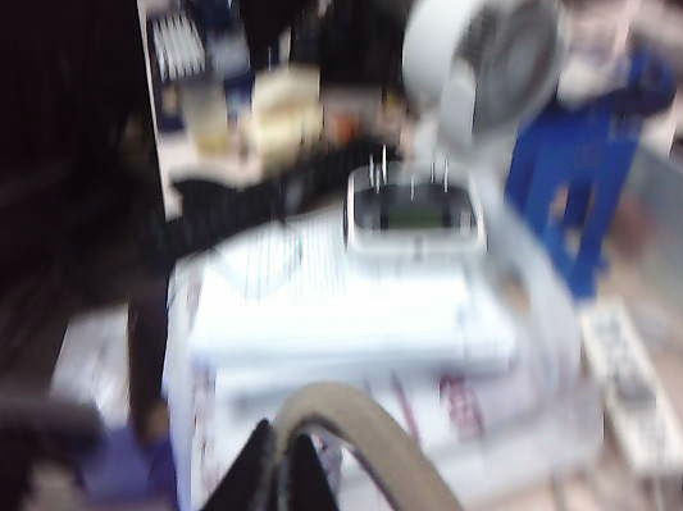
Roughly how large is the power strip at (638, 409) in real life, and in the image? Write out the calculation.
Actual size ≈ 20.0 cm
Edge pixels: (591, 309), (670, 477)
Apparent size = √((670 - 591)² + (477 - 309)²) = 186 px
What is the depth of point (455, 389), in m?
0.641
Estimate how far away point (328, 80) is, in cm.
112.6
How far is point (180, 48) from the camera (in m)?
1.448
